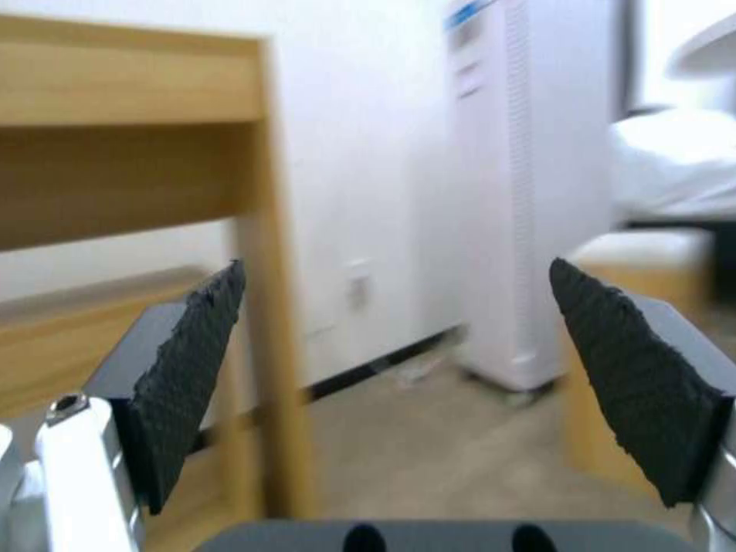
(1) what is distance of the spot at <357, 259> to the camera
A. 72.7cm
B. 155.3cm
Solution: B. 155.3cm
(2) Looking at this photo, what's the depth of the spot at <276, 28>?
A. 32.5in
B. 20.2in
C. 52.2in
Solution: C. 52.2in
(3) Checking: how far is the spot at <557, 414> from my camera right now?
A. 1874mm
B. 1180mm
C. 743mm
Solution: B. 1180mm
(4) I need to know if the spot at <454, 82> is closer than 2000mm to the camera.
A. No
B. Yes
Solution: B. Yes
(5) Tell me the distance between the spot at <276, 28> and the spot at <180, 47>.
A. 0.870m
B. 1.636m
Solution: A. 0.870m
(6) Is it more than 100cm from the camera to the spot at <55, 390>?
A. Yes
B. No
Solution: B. No
